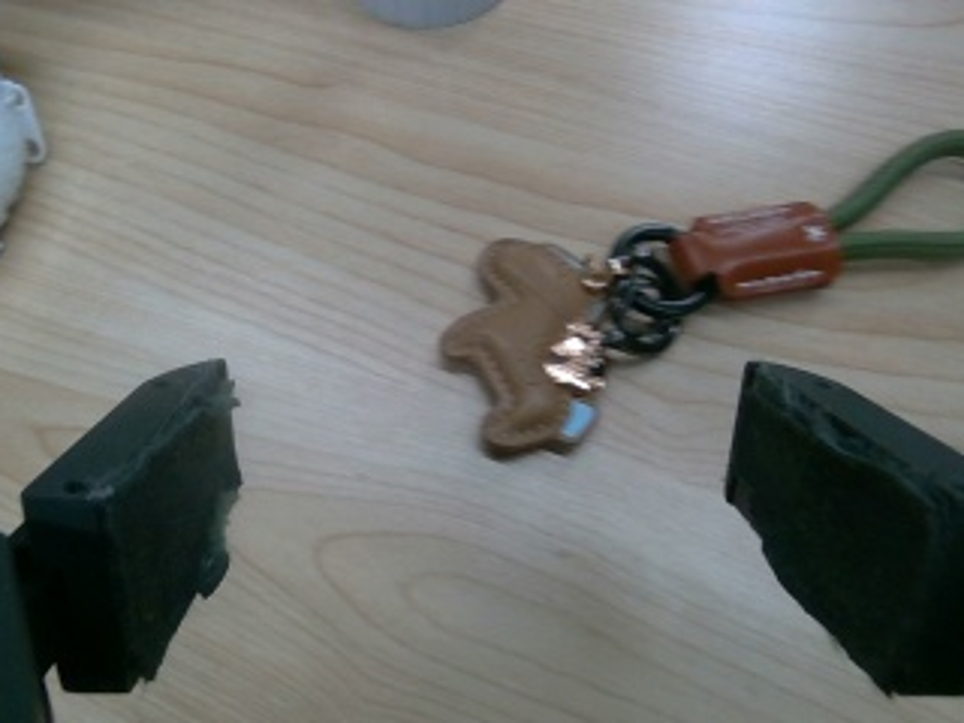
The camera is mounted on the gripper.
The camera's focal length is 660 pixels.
- Measure longest side of the brown leather tag near <769, 251>.
- 1.6 inches
- So how far is the brown leather tag near <769, 251> from the keychain near <579, 311>?
- 1.9 inches
- How far away does the brown leather tag near <769, 251> sit from the point where this was shot?
- 6.4 inches
- the depth at the keychain near <579, 311>?
- 6.5 inches
